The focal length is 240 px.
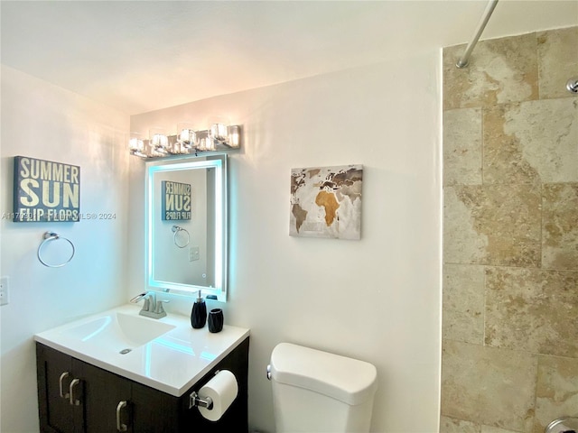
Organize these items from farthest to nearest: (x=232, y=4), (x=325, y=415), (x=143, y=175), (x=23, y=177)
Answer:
(x=143, y=175)
(x=23, y=177)
(x=325, y=415)
(x=232, y=4)

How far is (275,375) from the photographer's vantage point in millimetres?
1131

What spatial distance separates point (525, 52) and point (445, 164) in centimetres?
53

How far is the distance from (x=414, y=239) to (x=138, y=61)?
1608 millimetres

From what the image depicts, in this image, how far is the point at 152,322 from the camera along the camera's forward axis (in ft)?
5.07

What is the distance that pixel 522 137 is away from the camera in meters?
0.98

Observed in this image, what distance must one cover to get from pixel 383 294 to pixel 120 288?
183 cm

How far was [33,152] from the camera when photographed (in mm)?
1316

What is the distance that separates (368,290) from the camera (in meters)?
1.21

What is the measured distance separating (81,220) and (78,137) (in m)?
0.53

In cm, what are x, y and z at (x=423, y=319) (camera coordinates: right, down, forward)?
(63, 48, 112)

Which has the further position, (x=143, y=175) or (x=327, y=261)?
(x=143, y=175)

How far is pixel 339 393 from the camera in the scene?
102 centimetres

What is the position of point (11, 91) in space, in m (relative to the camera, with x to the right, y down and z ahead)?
(-1.44, -0.65, 1.24)

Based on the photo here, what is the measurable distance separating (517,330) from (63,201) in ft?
7.82

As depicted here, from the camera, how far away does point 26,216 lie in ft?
4.16

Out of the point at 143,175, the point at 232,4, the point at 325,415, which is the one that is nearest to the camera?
the point at 232,4

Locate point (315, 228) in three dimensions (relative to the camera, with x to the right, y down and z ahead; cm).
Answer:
(14, 7, 129)

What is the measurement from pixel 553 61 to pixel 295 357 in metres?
1.69

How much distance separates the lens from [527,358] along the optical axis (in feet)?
3.19

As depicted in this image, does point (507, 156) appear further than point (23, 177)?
No

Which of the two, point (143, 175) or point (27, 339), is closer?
point (27, 339)

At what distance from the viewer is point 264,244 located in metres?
1.42
